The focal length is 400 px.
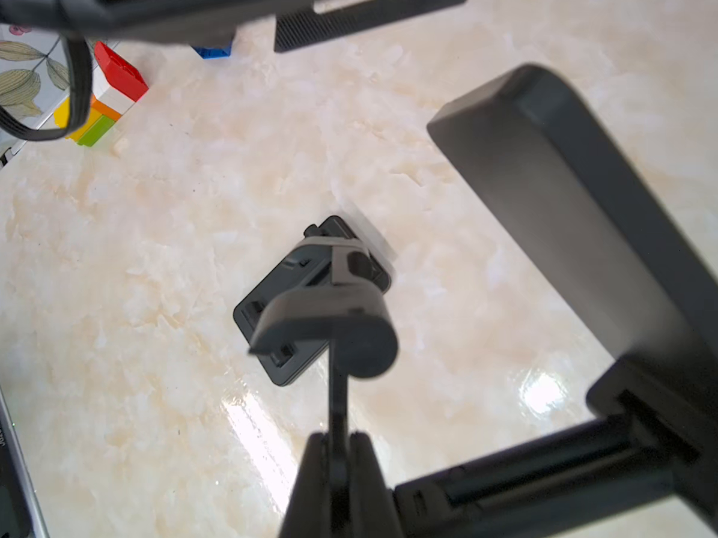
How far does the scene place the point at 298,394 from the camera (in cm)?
30.7

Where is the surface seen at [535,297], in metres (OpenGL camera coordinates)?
(0.116, -0.016, -0.274)

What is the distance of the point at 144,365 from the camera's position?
0.34 meters

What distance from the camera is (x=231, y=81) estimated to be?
1.194ft

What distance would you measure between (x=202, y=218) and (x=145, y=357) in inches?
4.77

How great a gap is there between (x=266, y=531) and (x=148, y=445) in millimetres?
118

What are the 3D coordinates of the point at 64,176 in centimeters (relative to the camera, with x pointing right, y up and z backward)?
(-30.6, 9.0, -40.1)

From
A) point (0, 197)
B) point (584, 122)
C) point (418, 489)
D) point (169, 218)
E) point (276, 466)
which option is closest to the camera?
point (584, 122)

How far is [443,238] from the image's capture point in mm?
294

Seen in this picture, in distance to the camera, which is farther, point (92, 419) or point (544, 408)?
point (92, 419)

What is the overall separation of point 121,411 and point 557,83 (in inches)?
15.35

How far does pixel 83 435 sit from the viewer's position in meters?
0.35

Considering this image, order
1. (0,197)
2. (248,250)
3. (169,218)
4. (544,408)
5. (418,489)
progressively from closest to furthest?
(418,489) < (544,408) < (248,250) < (169,218) < (0,197)

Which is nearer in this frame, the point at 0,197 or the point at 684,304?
the point at 684,304

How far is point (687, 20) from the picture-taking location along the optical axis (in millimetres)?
271

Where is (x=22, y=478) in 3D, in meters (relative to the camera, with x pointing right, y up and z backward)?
(-0.299, -0.172, -0.363)

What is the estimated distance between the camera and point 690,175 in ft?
0.85

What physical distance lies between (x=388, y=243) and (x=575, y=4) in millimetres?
217

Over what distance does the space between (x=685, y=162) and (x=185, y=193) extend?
14.99 inches

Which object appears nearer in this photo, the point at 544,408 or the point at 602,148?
the point at 602,148

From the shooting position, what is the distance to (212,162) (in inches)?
14.01

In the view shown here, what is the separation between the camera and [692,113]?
0.865ft

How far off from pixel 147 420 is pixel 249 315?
0.13 m
